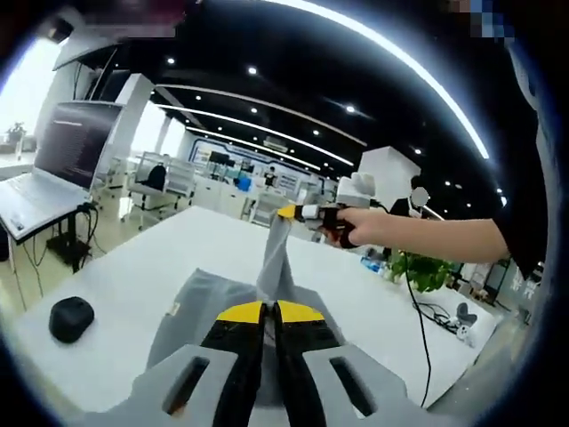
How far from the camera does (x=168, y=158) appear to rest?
2461mm

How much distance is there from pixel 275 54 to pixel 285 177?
3.40 meters

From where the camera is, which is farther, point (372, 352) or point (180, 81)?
point (180, 81)

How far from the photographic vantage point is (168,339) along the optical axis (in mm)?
214

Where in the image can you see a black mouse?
(70,318)

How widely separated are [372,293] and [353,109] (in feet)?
10.94

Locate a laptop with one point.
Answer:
(49, 169)

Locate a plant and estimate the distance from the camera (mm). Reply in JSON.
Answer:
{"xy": [425, 270], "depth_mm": 668}

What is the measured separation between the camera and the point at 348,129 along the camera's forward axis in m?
3.62

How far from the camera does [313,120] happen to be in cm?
373.1

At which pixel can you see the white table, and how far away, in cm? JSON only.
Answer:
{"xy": [124, 267], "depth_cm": 31.6}

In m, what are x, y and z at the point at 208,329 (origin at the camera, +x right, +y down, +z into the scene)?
(-0.124, 0.203, 0.277)

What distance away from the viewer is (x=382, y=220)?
0.862ft

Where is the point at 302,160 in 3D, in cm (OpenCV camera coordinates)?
(71.6, -159.2, 522.3)

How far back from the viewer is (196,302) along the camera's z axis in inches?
13.16

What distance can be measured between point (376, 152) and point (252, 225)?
3738mm

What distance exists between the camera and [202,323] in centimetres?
28.5

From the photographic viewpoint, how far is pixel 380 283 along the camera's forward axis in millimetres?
818

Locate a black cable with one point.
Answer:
(421, 323)

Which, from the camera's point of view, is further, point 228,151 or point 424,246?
point 228,151

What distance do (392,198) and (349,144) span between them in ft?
7.04

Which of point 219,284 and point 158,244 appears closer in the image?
point 219,284

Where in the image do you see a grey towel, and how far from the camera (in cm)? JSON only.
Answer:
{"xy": [197, 302], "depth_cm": 33.5}
